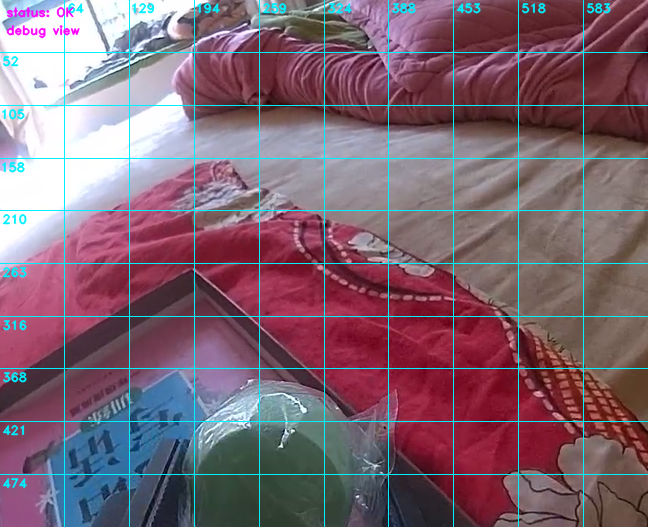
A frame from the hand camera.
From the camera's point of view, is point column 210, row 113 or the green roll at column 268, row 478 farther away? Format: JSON {"result": "point column 210, row 113"}
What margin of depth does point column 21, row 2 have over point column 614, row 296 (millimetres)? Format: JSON {"result_mm": 2316}
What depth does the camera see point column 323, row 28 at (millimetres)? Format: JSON {"result_mm": 941}
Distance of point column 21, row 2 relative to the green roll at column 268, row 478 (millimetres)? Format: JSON {"result_mm": 3822}
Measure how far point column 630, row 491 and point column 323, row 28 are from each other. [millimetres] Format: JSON {"result_mm": 994}
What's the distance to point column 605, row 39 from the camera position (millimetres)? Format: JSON {"result_mm": 447}
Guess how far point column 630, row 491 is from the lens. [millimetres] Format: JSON {"result_mm": 155}
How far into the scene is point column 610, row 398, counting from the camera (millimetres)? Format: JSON {"result_mm": 192}
